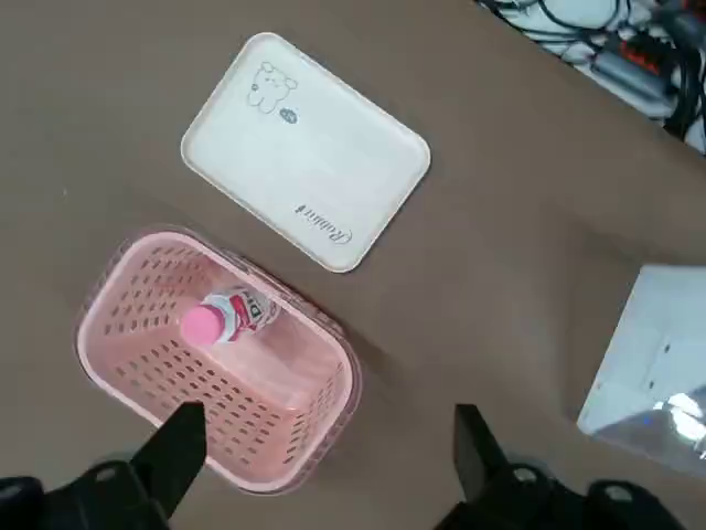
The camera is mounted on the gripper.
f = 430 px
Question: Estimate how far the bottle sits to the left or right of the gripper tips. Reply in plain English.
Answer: Close to 4.8 inches left.

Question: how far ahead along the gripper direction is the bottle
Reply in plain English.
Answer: 11.6 inches forward.

